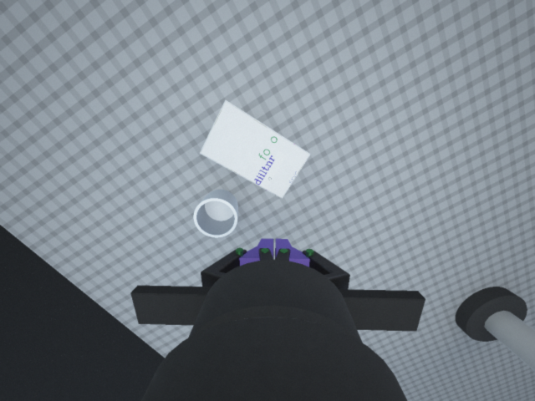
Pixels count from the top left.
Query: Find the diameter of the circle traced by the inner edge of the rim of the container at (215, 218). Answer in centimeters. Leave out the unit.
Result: 4
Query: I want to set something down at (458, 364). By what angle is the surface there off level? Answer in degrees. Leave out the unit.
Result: 0
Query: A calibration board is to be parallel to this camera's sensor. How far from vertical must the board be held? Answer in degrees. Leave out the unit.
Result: 70
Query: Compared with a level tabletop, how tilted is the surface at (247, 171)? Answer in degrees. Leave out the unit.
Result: 1
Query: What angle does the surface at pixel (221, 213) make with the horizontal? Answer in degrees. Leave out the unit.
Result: 0
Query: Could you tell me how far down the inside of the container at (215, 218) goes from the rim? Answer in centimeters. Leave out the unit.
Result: 3
